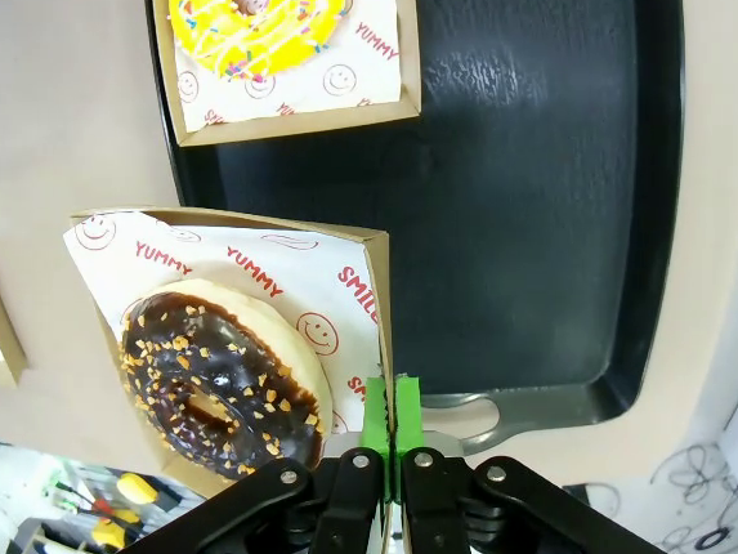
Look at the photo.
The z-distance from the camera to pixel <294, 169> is 0.26 metres.
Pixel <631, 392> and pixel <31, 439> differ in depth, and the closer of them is pixel <631, 392>.
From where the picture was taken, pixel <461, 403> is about 0.33 metres away.
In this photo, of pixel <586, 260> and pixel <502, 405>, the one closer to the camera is pixel <586, 260>.
